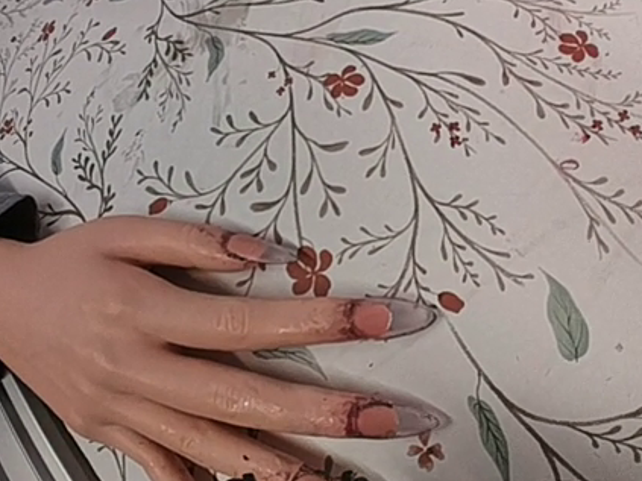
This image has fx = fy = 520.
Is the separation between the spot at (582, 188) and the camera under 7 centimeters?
No
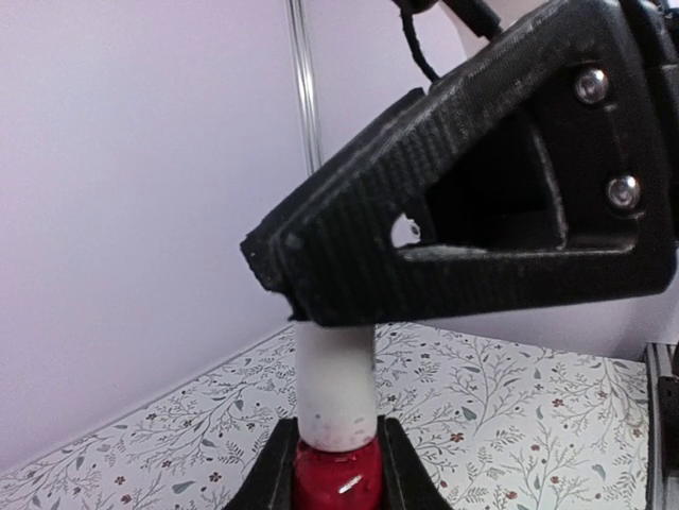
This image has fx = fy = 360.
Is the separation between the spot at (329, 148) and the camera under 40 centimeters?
No
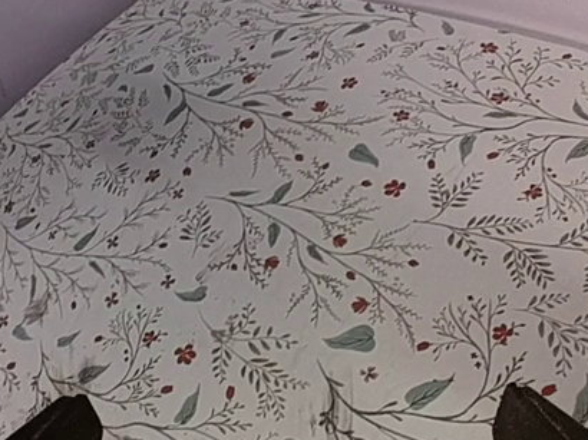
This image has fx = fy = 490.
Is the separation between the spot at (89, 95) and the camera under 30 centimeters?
No
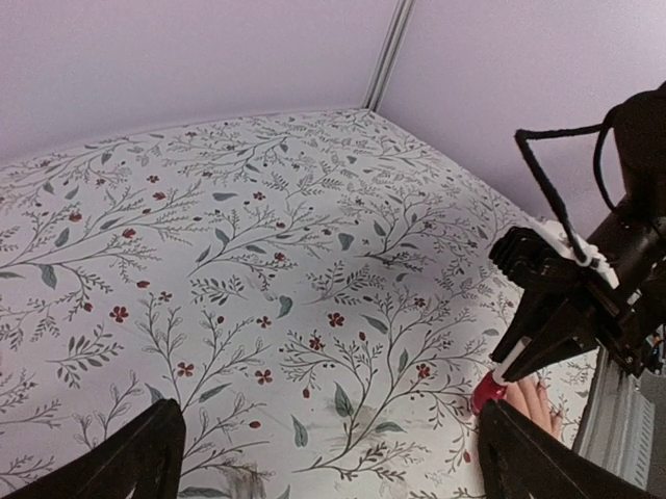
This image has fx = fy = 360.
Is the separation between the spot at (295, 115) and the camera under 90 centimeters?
Yes
